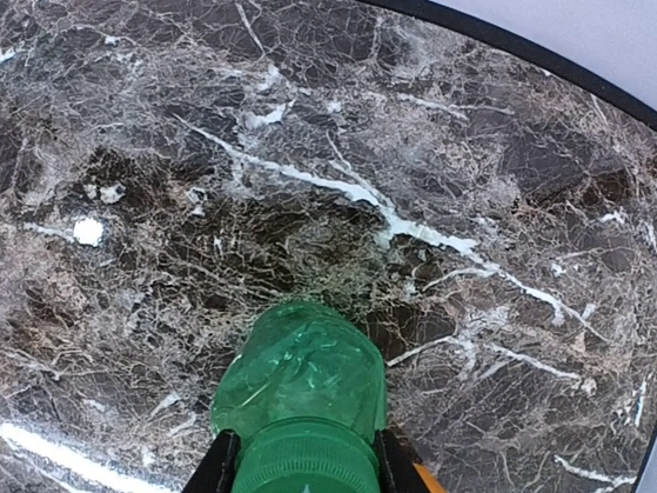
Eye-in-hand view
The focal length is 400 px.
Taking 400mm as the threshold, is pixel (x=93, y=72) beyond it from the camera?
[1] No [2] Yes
1
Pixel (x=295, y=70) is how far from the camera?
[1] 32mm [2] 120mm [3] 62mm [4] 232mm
4
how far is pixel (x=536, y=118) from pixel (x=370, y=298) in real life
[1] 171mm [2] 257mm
1
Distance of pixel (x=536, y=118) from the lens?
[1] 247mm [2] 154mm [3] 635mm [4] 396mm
1
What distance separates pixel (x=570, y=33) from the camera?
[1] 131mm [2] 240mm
2
